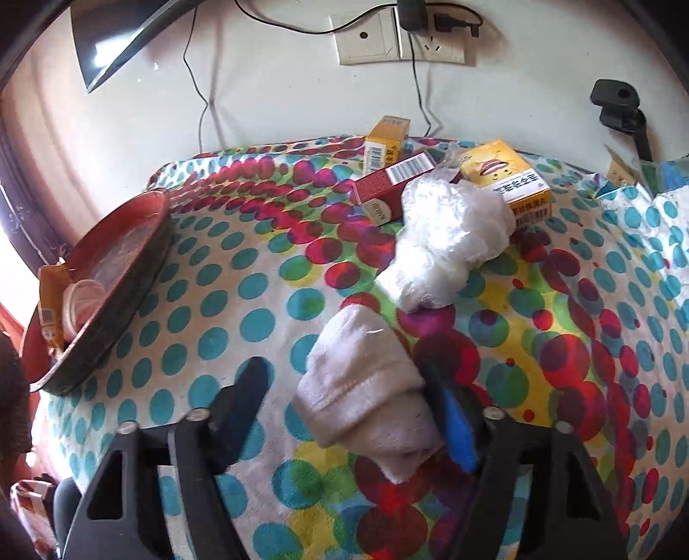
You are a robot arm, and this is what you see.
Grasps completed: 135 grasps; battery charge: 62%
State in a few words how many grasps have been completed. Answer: 135 grasps
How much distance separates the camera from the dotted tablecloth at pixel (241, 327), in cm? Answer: Approximately 15.8 cm.
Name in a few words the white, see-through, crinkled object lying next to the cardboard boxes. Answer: A crumpled plastic bag
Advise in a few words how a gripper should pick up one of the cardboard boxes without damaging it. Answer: Grip opposite sides gently
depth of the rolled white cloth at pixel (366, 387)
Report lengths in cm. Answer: Approximately 8.7 cm.
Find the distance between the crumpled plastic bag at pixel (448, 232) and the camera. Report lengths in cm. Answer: Approximately 10.5 cm.
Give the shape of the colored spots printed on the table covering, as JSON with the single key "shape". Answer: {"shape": "round"}
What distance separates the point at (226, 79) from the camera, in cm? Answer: Approximately 30.5 cm.
